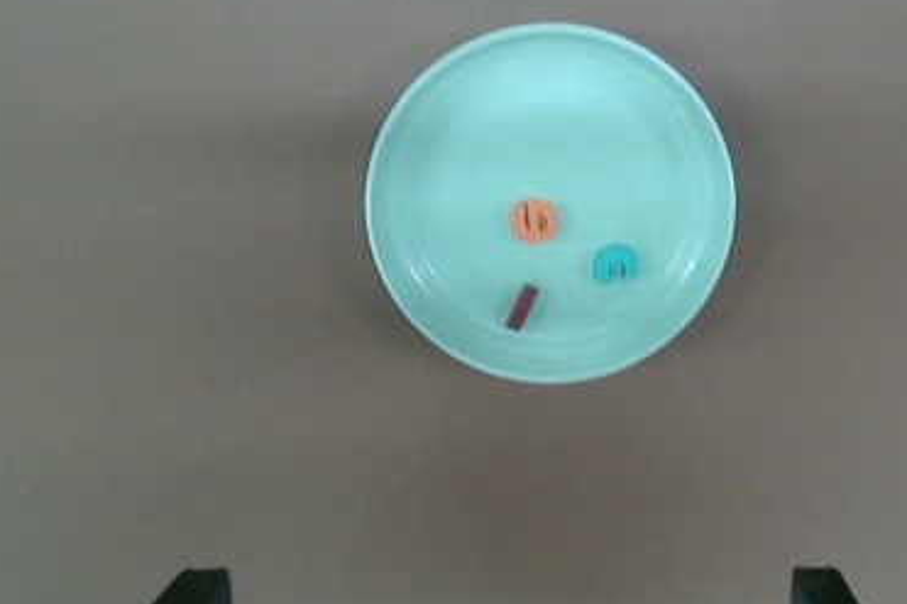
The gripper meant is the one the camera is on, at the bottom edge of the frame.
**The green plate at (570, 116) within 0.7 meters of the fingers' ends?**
Yes

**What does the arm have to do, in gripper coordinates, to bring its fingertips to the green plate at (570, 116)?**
Right: 0.008 meters, up: 0.093 meters, forward: 0.358 meters

